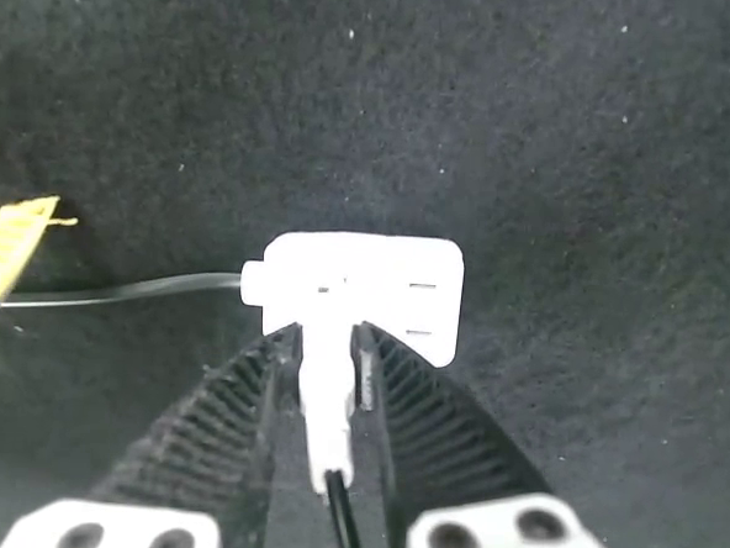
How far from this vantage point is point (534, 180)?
13.4 centimetres

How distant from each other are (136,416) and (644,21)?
0.579 ft

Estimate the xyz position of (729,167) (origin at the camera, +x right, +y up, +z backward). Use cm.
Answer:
(8.4, 2.5, -13.0)

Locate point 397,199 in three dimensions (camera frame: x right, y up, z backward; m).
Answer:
(0.008, 0.018, -0.138)

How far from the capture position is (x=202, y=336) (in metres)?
0.16

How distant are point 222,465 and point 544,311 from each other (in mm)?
99

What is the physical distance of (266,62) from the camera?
12.2 centimetres

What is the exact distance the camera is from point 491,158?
0.432 ft

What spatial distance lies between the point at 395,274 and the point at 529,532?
0.257ft

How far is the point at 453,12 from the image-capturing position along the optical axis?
116 mm

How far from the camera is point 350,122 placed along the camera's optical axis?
128mm

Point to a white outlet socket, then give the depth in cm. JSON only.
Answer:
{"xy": [356, 294], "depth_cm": 14.5}

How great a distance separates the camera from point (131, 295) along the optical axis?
15.7 cm

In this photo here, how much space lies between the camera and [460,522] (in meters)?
0.08

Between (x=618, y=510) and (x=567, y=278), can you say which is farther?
(x=618, y=510)

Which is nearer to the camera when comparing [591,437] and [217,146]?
[217,146]

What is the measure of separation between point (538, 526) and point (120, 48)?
0.12 meters

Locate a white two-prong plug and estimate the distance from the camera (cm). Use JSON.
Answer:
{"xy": [327, 405], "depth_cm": 12.1}
